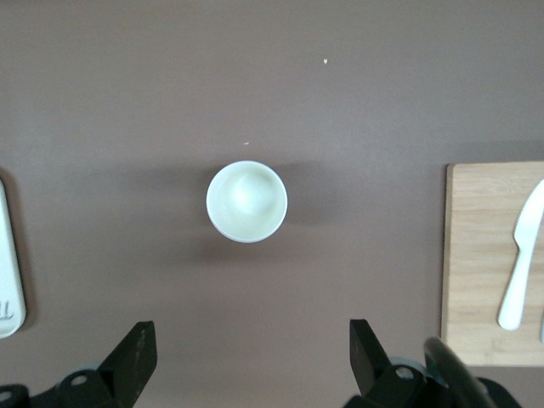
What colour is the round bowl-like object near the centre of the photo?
White
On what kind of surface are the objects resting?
The objects are resting on a plain, smooth, grey-brown surface.
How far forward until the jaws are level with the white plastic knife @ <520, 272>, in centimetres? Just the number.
19.4
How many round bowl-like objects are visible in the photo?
There is one round bowl-like object visible.
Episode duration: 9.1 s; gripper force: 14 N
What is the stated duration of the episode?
9.1 s
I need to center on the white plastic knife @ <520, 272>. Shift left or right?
right
